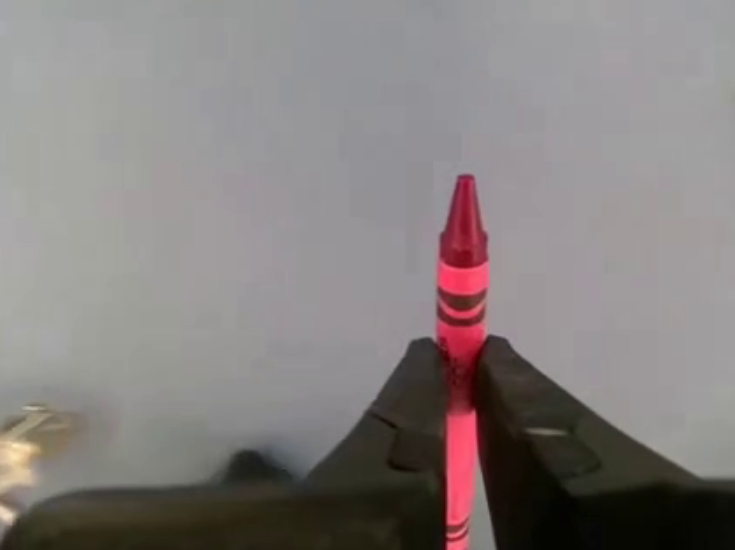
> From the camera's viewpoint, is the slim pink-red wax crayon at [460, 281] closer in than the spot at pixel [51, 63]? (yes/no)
Yes.
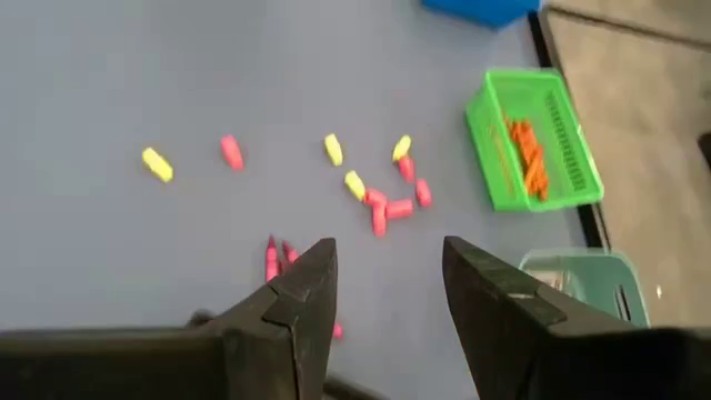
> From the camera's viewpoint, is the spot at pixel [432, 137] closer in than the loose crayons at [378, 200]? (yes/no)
No.
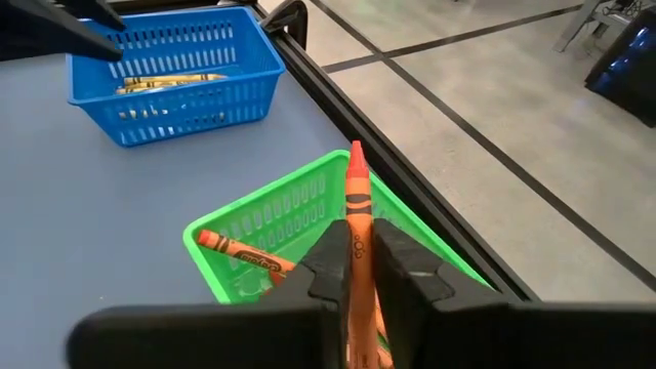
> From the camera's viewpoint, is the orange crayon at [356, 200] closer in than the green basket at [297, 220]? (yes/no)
Yes.
